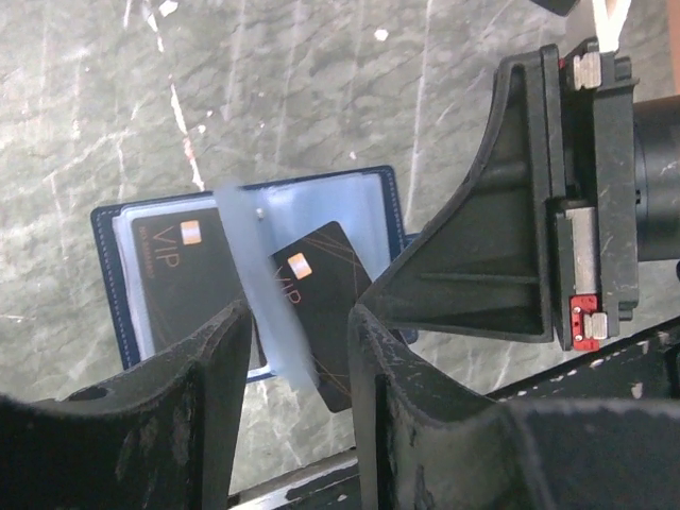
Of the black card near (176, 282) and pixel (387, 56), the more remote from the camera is pixel (387, 56).
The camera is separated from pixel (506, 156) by 165mm.
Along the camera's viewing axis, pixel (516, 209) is 174mm out.
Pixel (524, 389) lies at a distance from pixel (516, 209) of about 172mm.
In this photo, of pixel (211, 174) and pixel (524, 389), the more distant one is pixel (524, 389).
